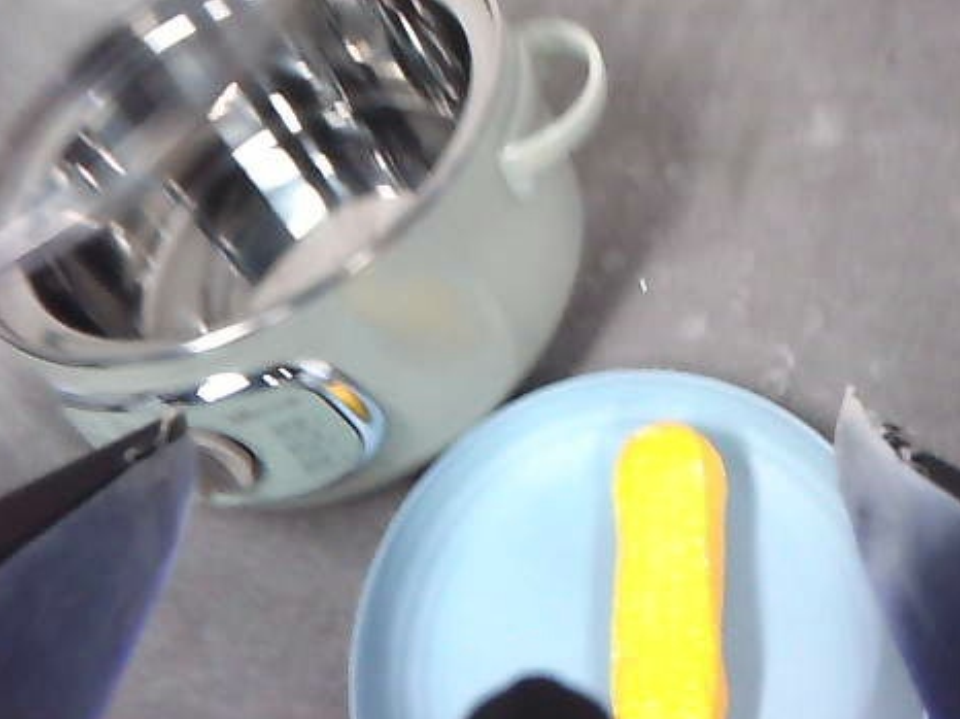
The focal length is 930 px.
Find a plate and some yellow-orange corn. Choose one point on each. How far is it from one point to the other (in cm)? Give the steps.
Plate: pixel (487, 596), depth ≈ 36.2 cm
Yellow-orange corn: pixel (668, 487), depth ≈ 32.9 cm
Gap in the image plane ≈ 8.3 cm
Depth gap = 36.2 - 32.9 = 3.3 cm
Total distance = √(gap in the image plane² + depth gap²) = √(8.3² + 3.3²) = 8.9 cm
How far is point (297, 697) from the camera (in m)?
0.364
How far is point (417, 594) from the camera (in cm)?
36.4
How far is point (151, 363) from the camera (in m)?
0.311
